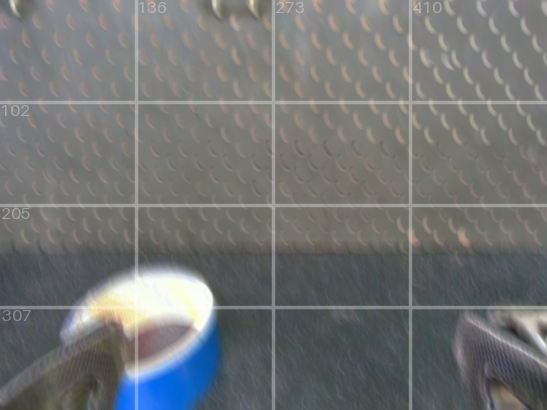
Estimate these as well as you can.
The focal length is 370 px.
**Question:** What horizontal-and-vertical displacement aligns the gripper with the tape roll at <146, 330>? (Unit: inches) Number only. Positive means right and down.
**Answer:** (-4.5, 5.7)

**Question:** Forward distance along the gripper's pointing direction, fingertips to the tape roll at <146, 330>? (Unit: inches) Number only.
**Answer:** 5.2

